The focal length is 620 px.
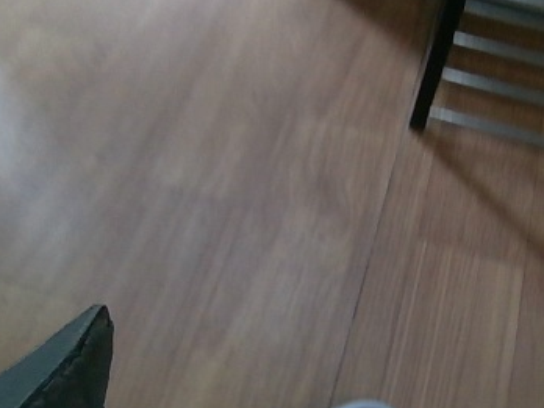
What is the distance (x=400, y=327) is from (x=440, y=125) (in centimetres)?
22.9

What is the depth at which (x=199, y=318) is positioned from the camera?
54.7cm

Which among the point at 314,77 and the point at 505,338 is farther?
the point at 314,77

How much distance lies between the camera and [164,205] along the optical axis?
1.983 ft

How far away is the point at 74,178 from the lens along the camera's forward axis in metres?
0.622

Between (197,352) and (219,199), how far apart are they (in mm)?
150

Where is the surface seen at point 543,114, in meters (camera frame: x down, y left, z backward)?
(-0.098, -0.297, -0.657)

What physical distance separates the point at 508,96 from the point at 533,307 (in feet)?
0.799

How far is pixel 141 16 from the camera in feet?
2.386

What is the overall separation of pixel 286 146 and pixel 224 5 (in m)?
0.216

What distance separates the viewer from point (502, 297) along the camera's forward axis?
551 millimetres

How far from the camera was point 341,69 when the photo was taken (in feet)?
2.256

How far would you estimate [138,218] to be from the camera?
0.598 meters

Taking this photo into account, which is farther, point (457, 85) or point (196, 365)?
point (457, 85)

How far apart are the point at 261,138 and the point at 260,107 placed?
4.1 centimetres

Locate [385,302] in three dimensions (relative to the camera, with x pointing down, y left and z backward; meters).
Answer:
(0.088, -0.101, -0.551)

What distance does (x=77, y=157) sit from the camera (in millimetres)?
634

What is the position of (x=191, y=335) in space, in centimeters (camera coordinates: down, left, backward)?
(11.2, 6.8, -53.9)

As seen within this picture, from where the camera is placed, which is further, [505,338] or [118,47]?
[118,47]

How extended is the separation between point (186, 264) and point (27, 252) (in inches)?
5.74

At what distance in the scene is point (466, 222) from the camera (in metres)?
0.590
